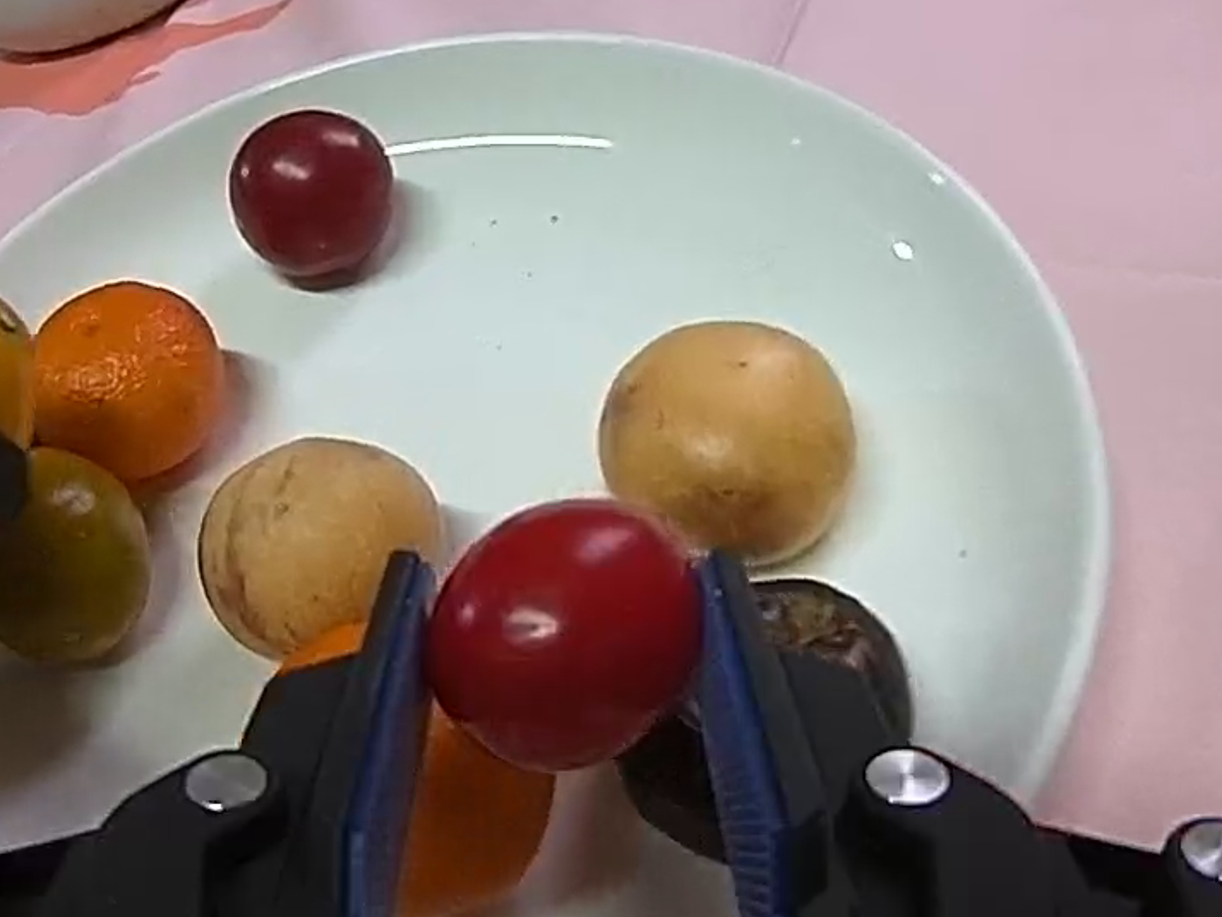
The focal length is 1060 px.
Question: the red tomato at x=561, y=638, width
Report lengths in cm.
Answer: 3.1

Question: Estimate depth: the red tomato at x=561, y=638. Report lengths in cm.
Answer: 10.5

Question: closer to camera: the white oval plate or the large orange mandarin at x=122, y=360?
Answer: large orange mandarin

